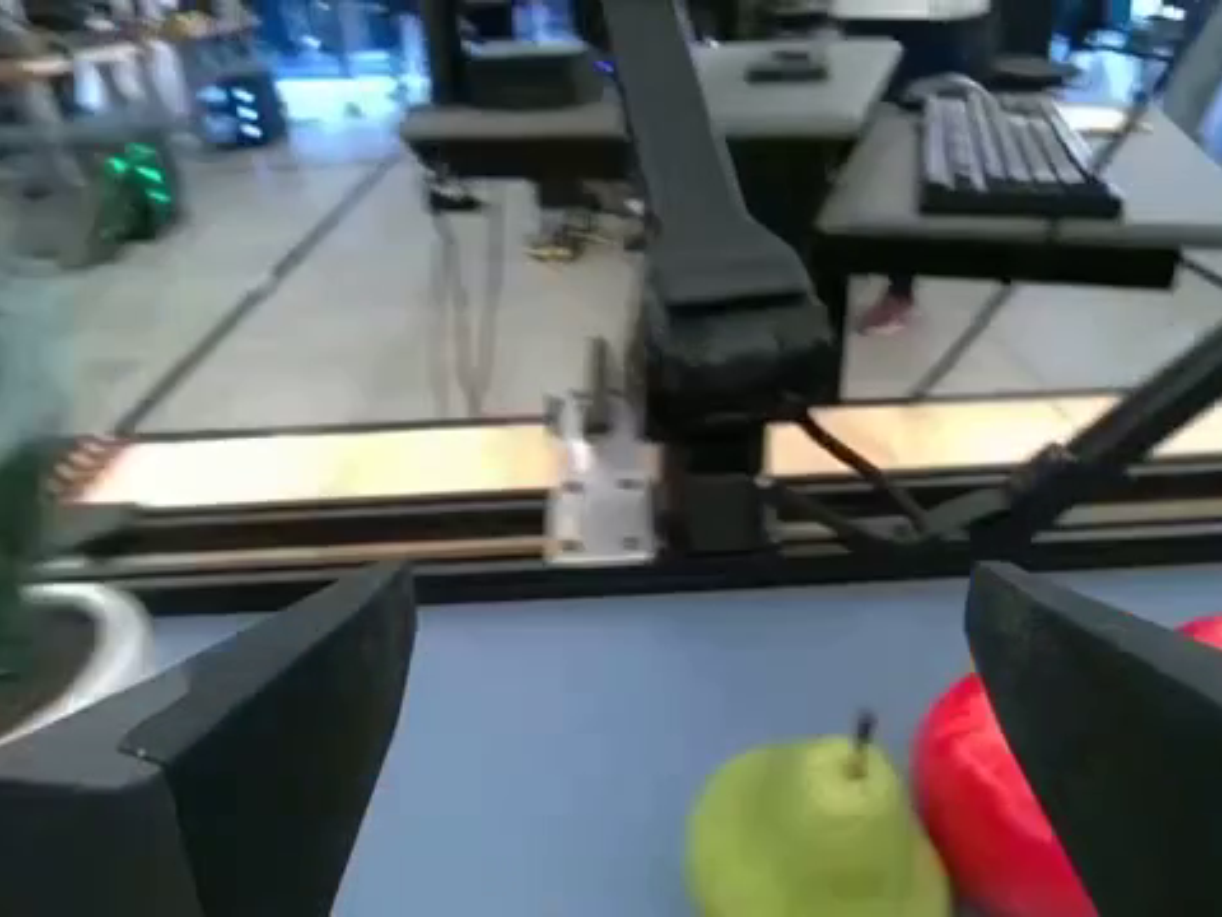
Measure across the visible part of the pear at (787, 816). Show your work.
Real size ≈ 6.4 cm
Edge pixels: (693, 816), (915, 816)
Size in the image = 915 − 693 = 222 px
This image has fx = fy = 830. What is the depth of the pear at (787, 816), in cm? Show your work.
Depth = focal length × real size ÷ size in the image = 830 × 6.4 ÷ 222 = 23.9 cm
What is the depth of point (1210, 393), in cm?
35.7
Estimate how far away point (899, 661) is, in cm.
36.2
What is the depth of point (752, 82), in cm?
77.8
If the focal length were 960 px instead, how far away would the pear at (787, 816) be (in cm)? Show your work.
Depth = focal length × real size ÷ size in the image = 960 × 6.4 ÷ 222 = 27.7 cm
